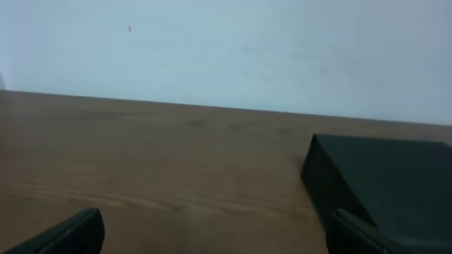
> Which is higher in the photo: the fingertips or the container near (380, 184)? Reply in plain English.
The container near (380, 184) is higher in the photo.
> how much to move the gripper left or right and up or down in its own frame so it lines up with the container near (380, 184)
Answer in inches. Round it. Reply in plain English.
In the gripper frame, pointing the fingers straight at the container near (380, 184) calls for a shift of 7 inches to the right and 4 inches down.
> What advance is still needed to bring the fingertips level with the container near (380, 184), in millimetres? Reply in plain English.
Depth-wise, along the approach, the container near (380, 184) lies in front of the fingers by 145 millimetres.
